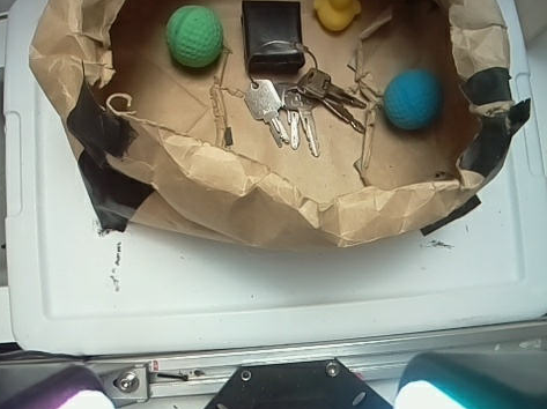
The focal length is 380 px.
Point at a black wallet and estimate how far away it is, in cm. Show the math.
Pixel: (272, 31)
Edges: (272, 1), (274, 73)
Size in the image = √((274 - 272)² + (73 - 1)²) = 72 px
Actual size ≈ 5.1 cm
Depth = focal length · actual size / size in the image = 380 · 5.1 / 72 = 26.9 cm
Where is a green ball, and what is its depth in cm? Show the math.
Pixel: (193, 36)
Edges: (194, 5), (194, 68)
Size in the image = 68 - 5 = 63 px
Actual size ≈ 4.2 cm
Depth = focal length · actual size / size in the image = 380 · 4.2 / 63 = 25.3 cm
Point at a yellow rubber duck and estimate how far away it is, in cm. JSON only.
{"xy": [338, 5], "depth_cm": 26.8}
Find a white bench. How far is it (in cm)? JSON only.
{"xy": [272, 283], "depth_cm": 28.0}
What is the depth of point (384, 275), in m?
0.279
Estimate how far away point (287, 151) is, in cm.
28.6
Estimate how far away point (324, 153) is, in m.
0.285
